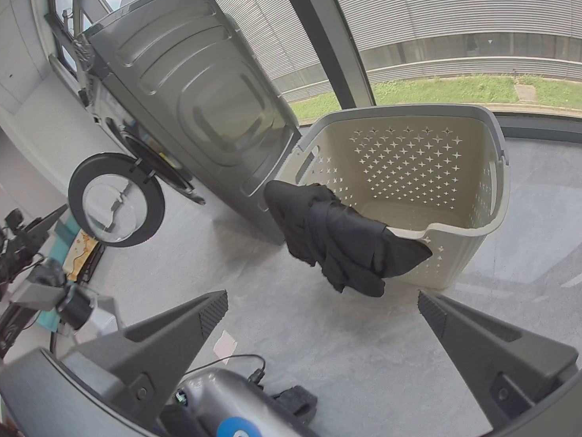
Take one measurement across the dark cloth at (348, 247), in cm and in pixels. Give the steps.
Real size ≈ 27.5 cm
Edges: (265, 199), (395, 275)
Size in pixels = √((395 - 265)² + (275 - 199)²) = 151 px
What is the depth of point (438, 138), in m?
0.382
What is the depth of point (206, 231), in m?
1.040
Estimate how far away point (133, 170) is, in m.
0.672
